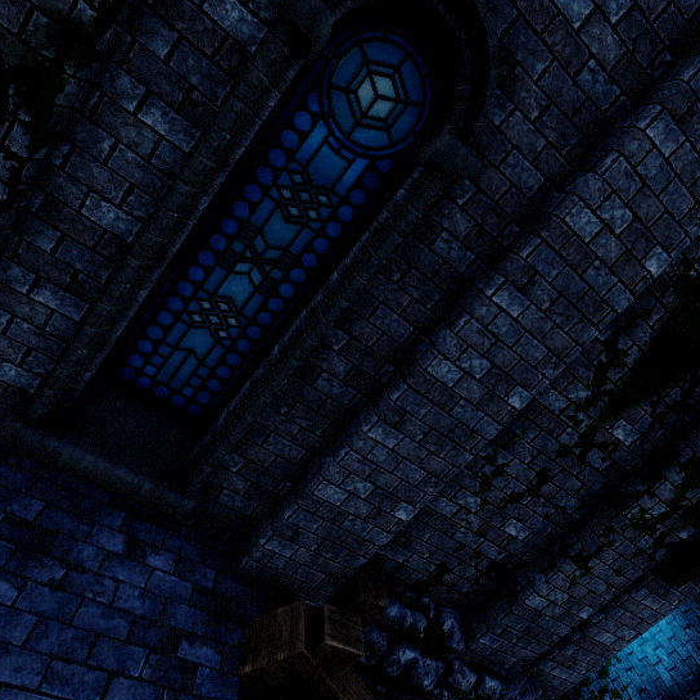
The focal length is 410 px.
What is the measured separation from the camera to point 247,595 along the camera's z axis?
3.95m

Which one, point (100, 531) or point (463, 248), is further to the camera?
point (100, 531)

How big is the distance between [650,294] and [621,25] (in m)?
2.08

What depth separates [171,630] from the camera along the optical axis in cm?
334

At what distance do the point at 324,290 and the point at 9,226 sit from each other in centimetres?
211

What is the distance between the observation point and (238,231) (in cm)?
338

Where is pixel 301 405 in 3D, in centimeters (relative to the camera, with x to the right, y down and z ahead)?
(-41, 47, 362)

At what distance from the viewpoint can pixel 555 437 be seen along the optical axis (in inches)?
158

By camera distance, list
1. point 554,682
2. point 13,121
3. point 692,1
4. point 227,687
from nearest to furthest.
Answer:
point 13,121, point 692,1, point 227,687, point 554,682

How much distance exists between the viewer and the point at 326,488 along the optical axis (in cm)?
368

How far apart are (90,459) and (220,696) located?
1.99 metres

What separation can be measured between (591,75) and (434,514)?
4.05 m

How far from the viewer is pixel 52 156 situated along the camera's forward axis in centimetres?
266

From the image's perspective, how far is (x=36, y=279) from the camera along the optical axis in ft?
9.85

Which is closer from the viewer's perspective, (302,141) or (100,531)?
(302,141)

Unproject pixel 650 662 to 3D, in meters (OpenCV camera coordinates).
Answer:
(6.27, 6.47, 8.59)

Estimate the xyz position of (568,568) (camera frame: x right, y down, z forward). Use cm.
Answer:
(236, 234, 444)

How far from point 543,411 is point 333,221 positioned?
2647mm

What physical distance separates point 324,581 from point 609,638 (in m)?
3.79

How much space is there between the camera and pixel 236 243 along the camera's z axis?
342cm

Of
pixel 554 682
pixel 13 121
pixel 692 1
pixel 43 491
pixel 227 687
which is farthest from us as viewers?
pixel 554 682

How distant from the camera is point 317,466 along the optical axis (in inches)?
148
